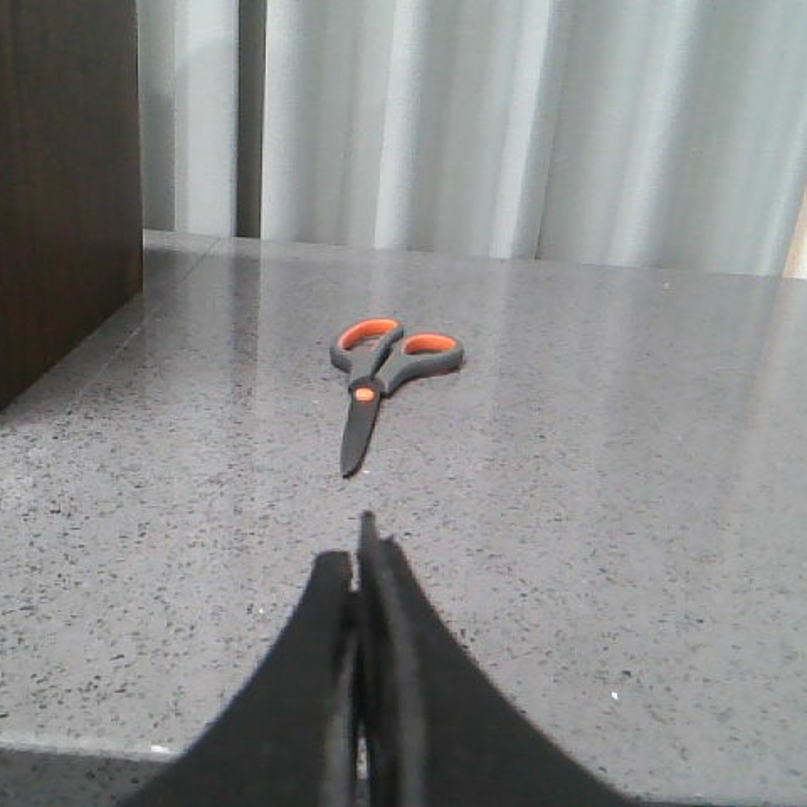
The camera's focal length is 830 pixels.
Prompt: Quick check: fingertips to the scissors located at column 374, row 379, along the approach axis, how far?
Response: Something like 33.2 cm.

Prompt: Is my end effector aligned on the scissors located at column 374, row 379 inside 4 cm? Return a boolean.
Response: False

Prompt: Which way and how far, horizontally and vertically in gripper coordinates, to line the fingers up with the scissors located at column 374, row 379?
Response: The gripper should go 0.9 cm right and 8.7 cm down.

